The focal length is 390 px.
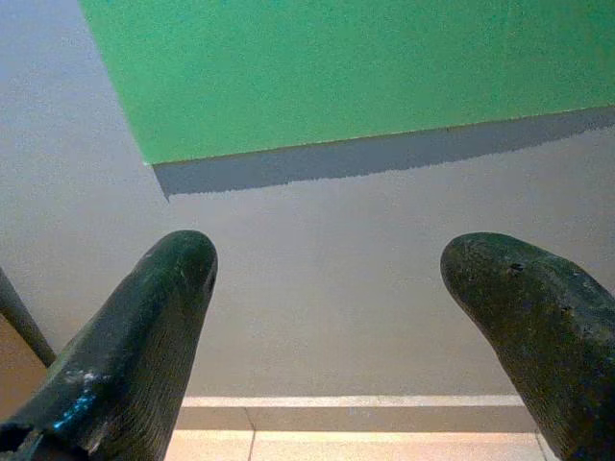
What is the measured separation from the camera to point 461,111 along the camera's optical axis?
1.238 ft

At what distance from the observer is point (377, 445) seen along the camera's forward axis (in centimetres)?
73.3

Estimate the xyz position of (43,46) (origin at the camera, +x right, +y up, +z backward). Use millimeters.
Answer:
(-269, 183, -396)

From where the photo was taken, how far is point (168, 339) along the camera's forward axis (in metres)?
0.071

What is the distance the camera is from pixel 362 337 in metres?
0.613

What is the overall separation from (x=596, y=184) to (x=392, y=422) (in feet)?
1.776

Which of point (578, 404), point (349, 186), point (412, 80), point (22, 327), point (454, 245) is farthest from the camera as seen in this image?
point (22, 327)

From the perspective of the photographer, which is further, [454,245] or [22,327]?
[22,327]

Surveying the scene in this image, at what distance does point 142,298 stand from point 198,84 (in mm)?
365

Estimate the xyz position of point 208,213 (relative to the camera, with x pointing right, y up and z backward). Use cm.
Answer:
(-12.6, 1.6, -49.5)

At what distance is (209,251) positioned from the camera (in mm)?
98

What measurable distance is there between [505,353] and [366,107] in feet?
1.097

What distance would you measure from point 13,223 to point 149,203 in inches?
8.73

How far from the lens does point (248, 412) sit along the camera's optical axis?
0.774 meters

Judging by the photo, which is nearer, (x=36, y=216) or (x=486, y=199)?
(x=486, y=199)

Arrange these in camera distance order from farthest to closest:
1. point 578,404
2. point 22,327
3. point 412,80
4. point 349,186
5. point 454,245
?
point 22,327 → point 349,186 → point 412,80 → point 454,245 → point 578,404

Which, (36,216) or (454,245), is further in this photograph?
(36,216)

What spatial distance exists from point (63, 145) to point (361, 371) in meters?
0.558

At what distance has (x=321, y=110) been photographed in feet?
1.285

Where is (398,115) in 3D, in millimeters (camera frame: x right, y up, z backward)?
(90, 109, -386)

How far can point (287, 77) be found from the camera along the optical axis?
37.6 cm

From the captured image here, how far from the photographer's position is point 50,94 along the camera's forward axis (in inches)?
16.83
